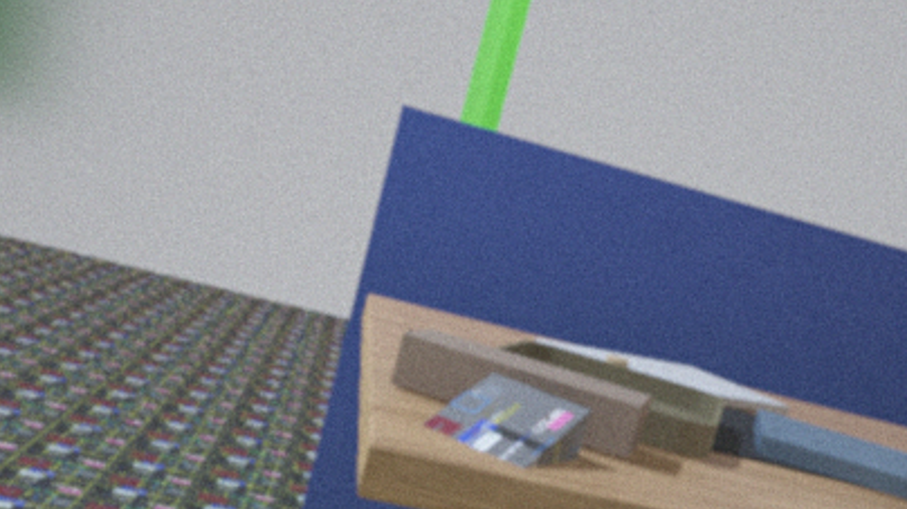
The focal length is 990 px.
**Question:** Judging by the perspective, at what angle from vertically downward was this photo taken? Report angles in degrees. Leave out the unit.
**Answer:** 87

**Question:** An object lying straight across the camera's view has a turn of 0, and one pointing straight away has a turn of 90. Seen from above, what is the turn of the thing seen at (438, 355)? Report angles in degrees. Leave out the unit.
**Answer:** 19

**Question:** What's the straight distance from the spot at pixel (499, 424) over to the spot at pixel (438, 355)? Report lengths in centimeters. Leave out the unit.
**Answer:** 8.1

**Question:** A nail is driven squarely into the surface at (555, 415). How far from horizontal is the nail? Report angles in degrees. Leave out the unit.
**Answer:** 64

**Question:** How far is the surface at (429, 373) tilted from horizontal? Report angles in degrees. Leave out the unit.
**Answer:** 90

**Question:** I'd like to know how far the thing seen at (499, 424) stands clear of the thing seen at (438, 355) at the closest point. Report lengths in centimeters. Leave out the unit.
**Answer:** 0.9

